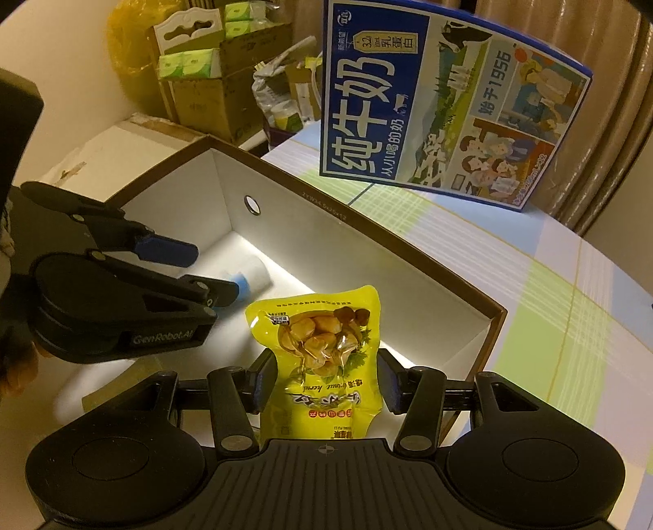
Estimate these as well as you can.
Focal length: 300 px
Query: Distance of the checked tablecloth @ <551, 306> from the lens? Tell me briefly.
Result: The camera is 26.9 cm from the checked tablecloth @ <551, 306>.
Query: Report the depth value at the yellow snack pouch @ <323, 351>. Tell me briefly.
Result: Close to 14.0 cm.
Query: Work out how far the tube @ <255, 274> is from the camera's viewpoint. Tell me briefly.
Result: 27.7 cm from the camera.
Query: Which sits further from the lens, the surface at <342, 307> or the surface at <571, 303>? Tell me briefly.
Result: That would be the surface at <571, 303>.
